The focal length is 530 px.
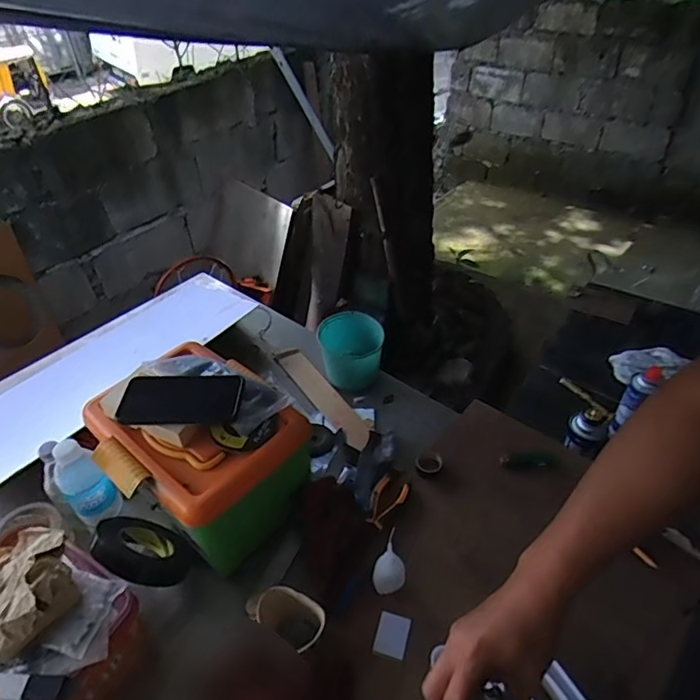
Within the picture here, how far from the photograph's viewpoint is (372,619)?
2.241 ft

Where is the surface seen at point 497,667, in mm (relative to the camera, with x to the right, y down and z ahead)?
(124, 267, 442)

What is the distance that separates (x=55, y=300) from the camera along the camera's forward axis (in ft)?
5.820

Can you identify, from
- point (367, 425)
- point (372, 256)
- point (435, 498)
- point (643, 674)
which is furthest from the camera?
point (372, 256)

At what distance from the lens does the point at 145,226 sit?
191.6 cm

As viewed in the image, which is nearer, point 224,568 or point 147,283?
point 224,568

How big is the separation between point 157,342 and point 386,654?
0.721 metres

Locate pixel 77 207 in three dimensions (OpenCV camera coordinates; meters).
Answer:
(-0.887, -0.464, 1.711)

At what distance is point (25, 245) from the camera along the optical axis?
5.388 ft

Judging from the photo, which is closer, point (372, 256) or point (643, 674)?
point (643, 674)

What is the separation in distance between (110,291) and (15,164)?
51.6 centimetres

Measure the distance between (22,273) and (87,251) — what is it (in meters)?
0.217

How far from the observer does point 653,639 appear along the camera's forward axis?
0.630 meters

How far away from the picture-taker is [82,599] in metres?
0.610

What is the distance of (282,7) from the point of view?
3.147 ft

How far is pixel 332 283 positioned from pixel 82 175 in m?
0.877

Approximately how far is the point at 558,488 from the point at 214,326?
706mm

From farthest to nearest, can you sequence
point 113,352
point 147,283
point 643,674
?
point 147,283 → point 113,352 → point 643,674

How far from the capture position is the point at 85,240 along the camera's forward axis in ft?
5.819

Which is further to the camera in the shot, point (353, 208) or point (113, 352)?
point (353, 208)

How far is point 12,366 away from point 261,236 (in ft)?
3.052

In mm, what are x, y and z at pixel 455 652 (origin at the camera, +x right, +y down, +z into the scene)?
(92, 262, 456)

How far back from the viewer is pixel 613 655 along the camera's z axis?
640 millimetres
